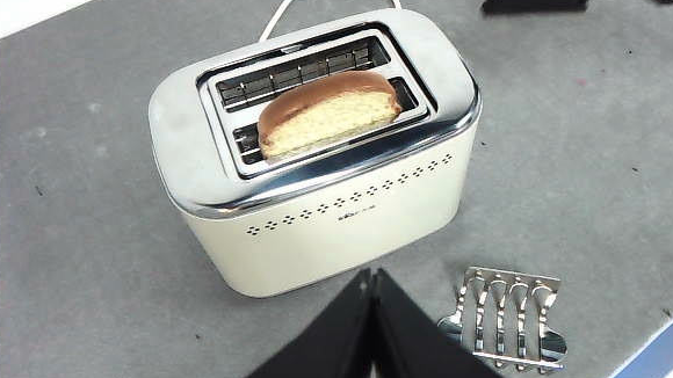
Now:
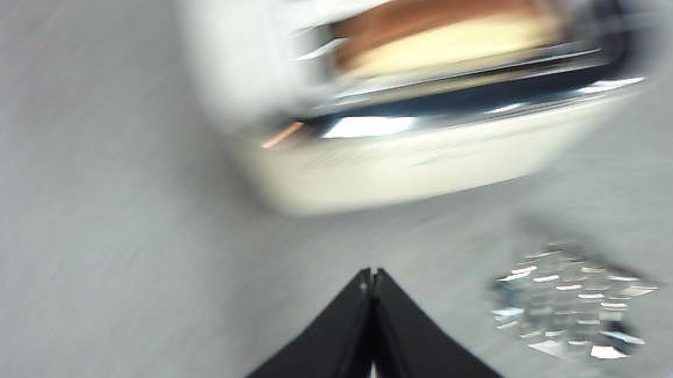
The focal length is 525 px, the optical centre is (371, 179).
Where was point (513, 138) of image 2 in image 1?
[406, 183]
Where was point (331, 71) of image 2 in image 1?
[256, 155]
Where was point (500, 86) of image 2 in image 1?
[378, 141]
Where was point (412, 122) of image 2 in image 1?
[321, 177]
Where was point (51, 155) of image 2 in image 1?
[50, 297]
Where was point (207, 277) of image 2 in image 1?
[193, 370]
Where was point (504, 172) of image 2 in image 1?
[422, 223]
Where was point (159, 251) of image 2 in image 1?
[149, 356]
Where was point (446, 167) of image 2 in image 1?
[367, 220]
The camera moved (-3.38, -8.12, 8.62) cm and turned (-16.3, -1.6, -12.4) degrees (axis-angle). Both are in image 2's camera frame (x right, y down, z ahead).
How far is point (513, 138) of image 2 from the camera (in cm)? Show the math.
In image 1: (406, 183)
Lens distortion: small
Without the rotation = (406, 183) rotated by (16.3, 1.6, 12.4) degrees = (437, 40)
Shift in y = 40 − 138 = -98 px
Pixels from centre = 40 − 179 = -139 px
Depth = (focal length × move down − pixels from centre × move ahead) / shift = (525 × (-8.12) − (-139) × 8.62) / (-98) = (-4263 − (-1198.18)) / (-98) = -3064.82 / (-98) = 31.3 cm
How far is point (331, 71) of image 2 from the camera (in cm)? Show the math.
In image 1: (256, 155)
Lens distortion: small
Without the rotation = (256, 155) rotated by (16.3, 1.6, 12.4) degrees = (290, -24)
Shift in y = -24 − 71 = -95 px
Pixels from centre = -24 − 179 = -203 px
Depth = (focal length × move down − pixels from centre × move ahead) / shift = (525 × (-8.12) − (-203) × 8.62) / (-95) = (-4263 − (-1749.86)) / (-95) = -2513.14 / (-95) = 26.5 cm
